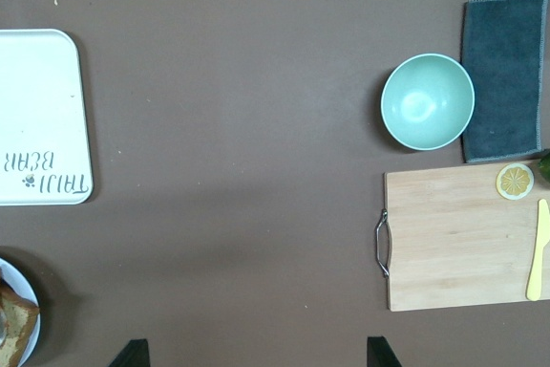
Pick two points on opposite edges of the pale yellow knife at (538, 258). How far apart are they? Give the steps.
Real size ≈ 16.8 cm
Endpoints: (533, 300), (546, 201)
Apparent size = √((546 - 533)² + (300 - 201)²) = 100 px
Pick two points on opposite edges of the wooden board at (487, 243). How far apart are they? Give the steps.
Real size ≈ 23.4 cm
Endpoints: (483, 165), (490, 303)
Apparent size = √((490 - 483)² + (303 - 165)²) = 138 px
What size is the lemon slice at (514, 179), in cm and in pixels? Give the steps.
Real size ≈ 5.6 cm
Endpoints: (514, 163), (514, 199)
Apparent size = 199 - 163 = 36 px
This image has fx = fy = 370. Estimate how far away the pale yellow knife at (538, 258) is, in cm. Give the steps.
Depth = focal length · real size / apparent size = 370 · 16.8 / 100 = 62.2 cm
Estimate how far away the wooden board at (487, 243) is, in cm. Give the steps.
Depth = focal length · real size / apparent size = 370 · 23.4 / 138 = 62.7 cm
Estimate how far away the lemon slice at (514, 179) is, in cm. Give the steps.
Depth = focal length · real size / apparent size = 370 · 5.6 / 36 = 57.6 cm
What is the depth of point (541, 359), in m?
0.644
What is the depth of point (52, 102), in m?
0.572
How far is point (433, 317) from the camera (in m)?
0.632
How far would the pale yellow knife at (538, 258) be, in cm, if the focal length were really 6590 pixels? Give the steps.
Depth = focal length · real size / apparent size = 6590 · 16.8 / 100 = 1107.1 cm
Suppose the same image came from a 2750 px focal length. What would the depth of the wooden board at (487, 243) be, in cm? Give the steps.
Depth = focal length · real size / apparent size = 2750 · 23.4 / 138 = 466.3 cm
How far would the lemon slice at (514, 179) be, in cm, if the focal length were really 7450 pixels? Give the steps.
Depth = focal length · real size / apparent size = 7450 · 5.6 / 36 = 1158.9 cm
